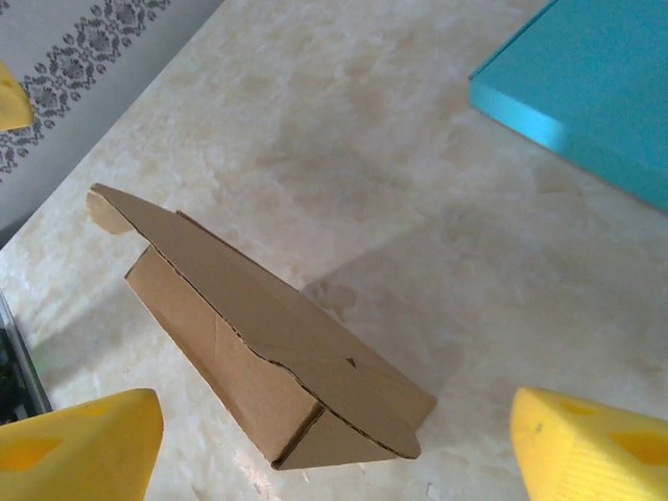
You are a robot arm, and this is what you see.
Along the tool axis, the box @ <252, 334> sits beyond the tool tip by 0.043 metres.
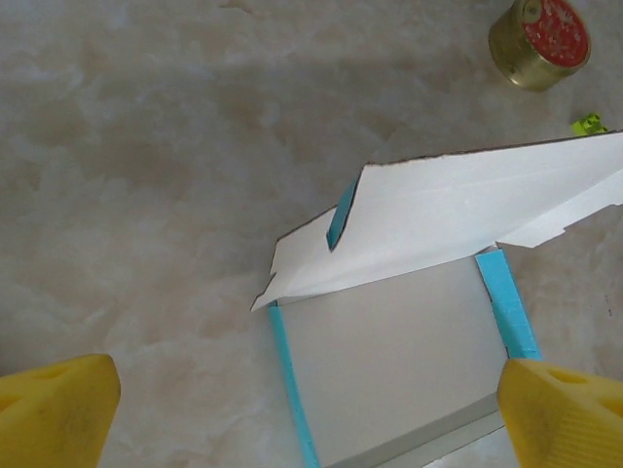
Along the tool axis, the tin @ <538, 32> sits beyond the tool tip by 0.370 metres.
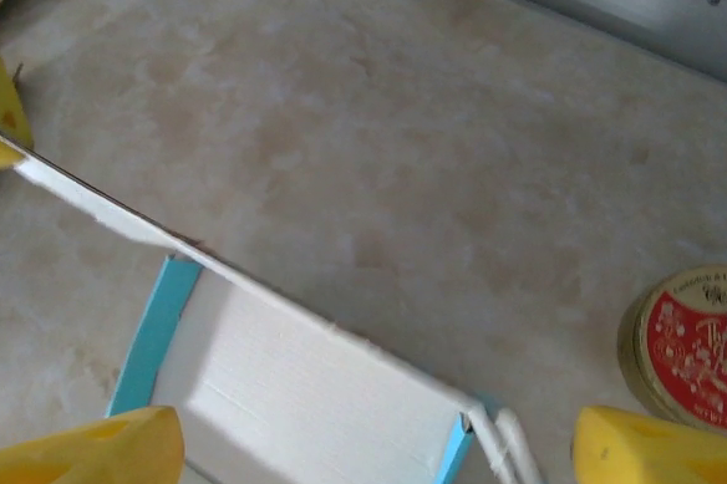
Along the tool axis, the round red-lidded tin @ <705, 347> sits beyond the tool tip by 0.151 metres.
